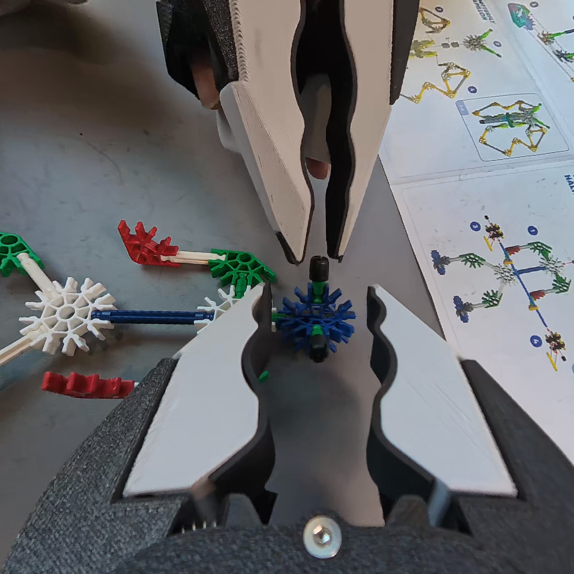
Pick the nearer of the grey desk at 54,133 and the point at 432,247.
the point at 432,247
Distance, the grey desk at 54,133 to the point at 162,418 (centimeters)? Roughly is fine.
approximately 22 cm
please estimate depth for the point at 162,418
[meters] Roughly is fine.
approximately 0.08 m
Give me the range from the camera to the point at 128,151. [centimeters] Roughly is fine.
approximately 22 cm
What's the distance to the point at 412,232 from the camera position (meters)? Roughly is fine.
approximately 0.20 m
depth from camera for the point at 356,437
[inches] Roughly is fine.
approximately 6 in
